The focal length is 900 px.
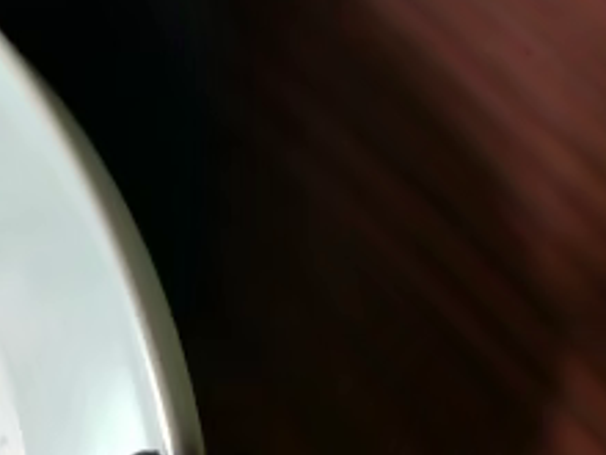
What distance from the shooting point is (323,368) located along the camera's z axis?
5.53 inches

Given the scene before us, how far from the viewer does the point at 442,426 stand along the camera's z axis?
137 mm

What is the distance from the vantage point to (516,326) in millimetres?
134

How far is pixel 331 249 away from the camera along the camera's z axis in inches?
5.46

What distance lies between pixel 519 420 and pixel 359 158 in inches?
1.73

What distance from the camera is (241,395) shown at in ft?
0.471

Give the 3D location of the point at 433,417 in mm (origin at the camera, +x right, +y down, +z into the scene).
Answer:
(19, 28, 138)

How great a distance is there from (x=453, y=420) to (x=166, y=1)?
7.8cm

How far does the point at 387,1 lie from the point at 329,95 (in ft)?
0.053

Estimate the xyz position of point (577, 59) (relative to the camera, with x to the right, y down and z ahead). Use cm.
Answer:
(3.7, -2.3, 13.0)

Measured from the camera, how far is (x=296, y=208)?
13.9 cm

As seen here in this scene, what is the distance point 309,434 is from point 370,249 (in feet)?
0.100

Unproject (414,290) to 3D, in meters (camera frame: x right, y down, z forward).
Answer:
(0.016, 0.009, 0.137)

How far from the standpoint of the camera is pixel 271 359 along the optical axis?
142 mm

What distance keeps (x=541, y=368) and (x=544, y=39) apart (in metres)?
0.046

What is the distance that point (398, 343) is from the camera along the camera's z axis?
0.138m

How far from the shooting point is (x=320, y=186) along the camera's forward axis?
138mm
